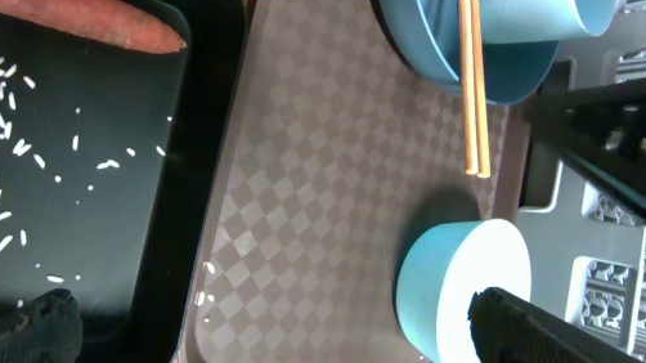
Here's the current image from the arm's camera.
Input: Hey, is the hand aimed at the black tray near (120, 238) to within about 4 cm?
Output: No
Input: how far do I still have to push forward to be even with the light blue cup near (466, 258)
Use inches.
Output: 5.9
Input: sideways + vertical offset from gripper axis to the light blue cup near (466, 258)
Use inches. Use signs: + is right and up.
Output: (5.0, -4.1)
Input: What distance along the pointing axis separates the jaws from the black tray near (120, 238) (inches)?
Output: 3.5
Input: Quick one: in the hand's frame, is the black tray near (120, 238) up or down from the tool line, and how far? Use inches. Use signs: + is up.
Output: -1.8
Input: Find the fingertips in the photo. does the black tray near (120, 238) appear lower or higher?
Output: Higher
